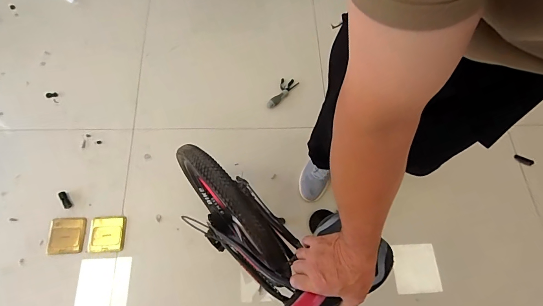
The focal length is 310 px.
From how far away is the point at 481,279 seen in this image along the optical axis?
4.125ft

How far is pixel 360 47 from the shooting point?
0.830 feet

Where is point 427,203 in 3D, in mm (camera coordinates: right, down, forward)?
(727, 237, 1468)

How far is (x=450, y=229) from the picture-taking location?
4.593 feet

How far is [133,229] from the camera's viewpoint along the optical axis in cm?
112.0

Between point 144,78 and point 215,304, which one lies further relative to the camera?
point 144,78

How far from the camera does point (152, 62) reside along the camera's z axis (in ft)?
4.73

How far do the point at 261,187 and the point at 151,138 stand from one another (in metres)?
0.49

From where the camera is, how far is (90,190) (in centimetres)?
117.0

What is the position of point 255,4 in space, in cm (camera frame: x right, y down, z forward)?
(-7.9, -75.8, 160.8)

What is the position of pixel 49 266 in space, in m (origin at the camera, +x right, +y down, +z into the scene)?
(-0.753, 0.384, 1.066)

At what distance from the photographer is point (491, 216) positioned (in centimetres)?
136.0

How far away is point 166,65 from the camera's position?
143.9cm

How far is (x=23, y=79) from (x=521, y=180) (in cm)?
219.7

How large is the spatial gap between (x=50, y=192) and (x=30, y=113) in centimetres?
37.3

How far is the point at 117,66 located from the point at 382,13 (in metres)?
1.49

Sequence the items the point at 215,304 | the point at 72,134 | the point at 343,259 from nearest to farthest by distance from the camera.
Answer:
the point at 343,259 → the point at 215,304 → the point at 72,134

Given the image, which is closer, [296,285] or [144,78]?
[296,285]

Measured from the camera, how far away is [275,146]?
127.7 cm

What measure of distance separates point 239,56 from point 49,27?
87.2cm

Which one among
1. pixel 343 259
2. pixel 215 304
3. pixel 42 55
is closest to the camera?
pixel 343 259

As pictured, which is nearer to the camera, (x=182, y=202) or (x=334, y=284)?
(x=334, y=284)

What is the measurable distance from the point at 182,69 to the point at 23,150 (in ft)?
2.31
